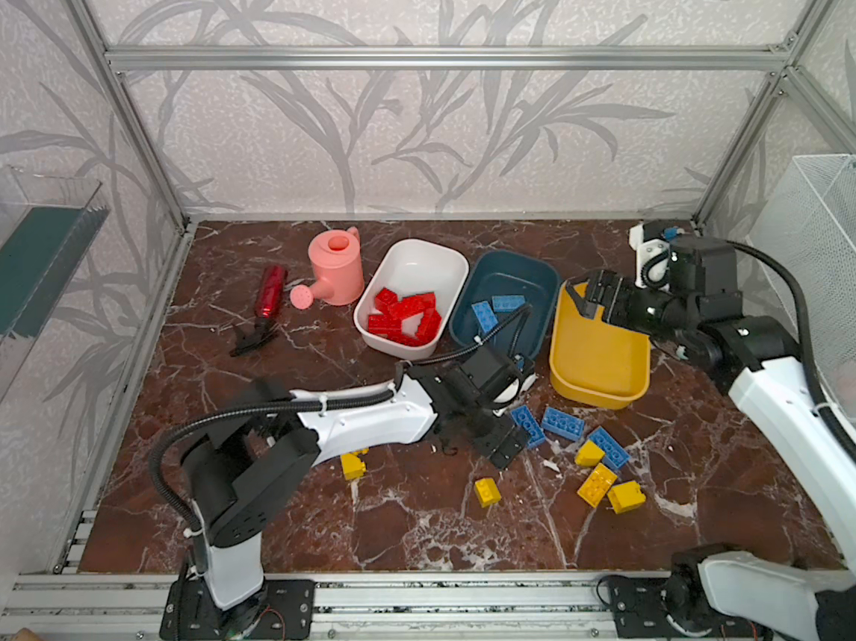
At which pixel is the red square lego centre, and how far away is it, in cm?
(385, 300), 103.9 cm
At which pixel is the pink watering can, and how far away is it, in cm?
(337, 257), 101.3 cm
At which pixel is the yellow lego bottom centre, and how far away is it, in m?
(488, 493), 0.829 m
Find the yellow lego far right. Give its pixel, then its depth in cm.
(628, 495), 83.0 cm
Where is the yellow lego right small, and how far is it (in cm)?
(589, 454), 86.9 cm
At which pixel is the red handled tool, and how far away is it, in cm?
(272, 283), 106.1 cm
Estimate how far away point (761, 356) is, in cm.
52.6
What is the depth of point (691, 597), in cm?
66.1
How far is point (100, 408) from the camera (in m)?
0.976
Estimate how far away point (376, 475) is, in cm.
87.1
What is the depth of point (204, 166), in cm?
116.5
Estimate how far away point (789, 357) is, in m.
0.524
